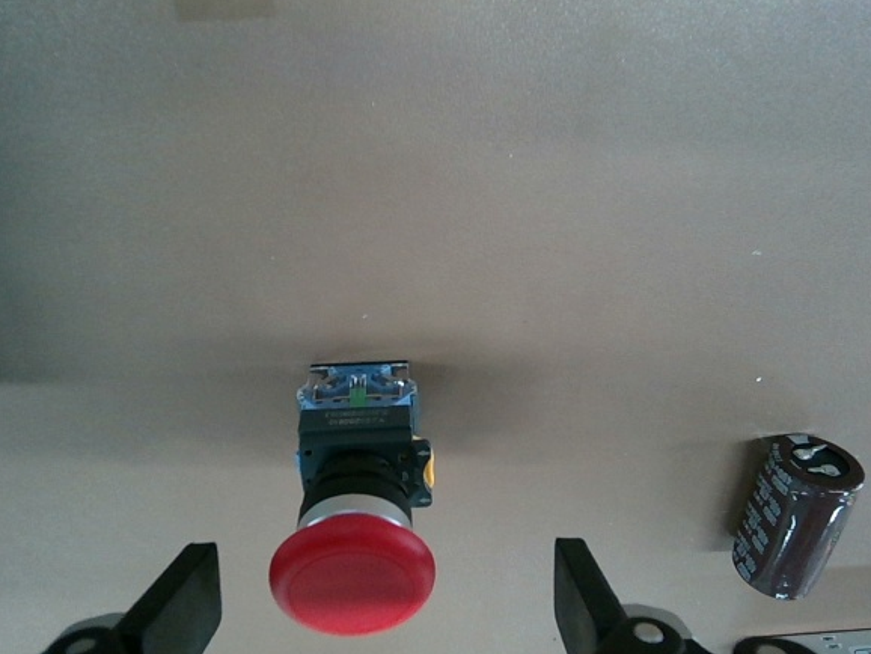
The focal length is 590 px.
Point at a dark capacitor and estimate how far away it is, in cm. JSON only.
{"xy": [796, 517], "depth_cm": 20.8}
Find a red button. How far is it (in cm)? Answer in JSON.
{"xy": [354, 568], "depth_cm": 12.8}
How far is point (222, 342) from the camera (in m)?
0.185
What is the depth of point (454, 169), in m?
0.163
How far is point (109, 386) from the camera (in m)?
0.190
